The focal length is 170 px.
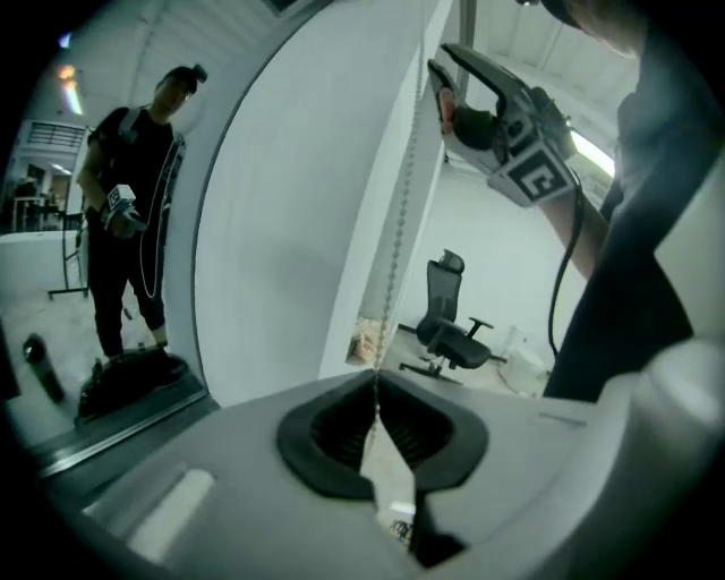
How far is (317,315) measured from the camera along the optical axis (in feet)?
0.630

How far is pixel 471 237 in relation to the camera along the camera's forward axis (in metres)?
2.076

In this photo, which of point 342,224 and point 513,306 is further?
point 513,306

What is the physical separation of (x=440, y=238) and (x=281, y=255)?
236.1 cm

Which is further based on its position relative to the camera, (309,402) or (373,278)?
(373,278)

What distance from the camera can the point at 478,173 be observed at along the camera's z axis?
1.897 meters

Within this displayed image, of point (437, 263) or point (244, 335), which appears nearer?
point (244, 335)

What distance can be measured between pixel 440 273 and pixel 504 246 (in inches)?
64.25

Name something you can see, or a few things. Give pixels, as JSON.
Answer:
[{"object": "bead chain", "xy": [397, 239]}]

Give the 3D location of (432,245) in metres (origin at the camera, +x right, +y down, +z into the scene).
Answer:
(0.891, -0.584, 2.228)

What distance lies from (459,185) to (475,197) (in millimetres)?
280

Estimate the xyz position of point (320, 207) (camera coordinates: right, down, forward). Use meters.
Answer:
(-0.052, -0.087, 0.173)

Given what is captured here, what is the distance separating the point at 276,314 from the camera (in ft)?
0.688

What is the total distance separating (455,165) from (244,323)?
2746 millimetres

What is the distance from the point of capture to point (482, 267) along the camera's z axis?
2099 millimetres

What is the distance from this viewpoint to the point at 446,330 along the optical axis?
1.194 metres

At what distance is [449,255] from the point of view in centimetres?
124.8

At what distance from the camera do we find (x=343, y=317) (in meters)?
0.223
